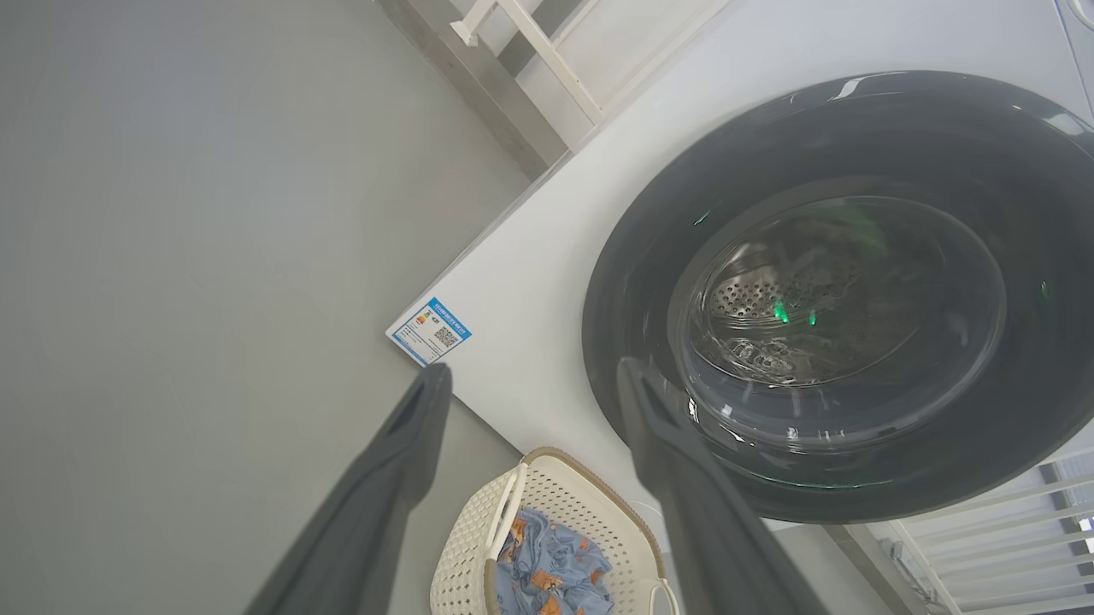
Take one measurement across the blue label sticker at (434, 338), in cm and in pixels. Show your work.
True size ≈ 6.2 cm
Edge pixels: (413, 314), (446, 351)
Apparent size = √((446 - 413)² + (351 - 314)²) = 50 px
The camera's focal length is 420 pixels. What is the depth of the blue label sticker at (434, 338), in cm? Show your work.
Distance from the camera = focal length · true size / apparent size = 420 · 6.2 / 50 = 52.1 cm
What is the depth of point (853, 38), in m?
0.292
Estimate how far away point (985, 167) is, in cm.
29.4
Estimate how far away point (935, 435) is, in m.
0.413
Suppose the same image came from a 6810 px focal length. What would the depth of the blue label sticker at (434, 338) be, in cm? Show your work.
Distance from the camera = focal length · true size / apparent size = 6810 · 6.2 / 50 = 844.4 cm
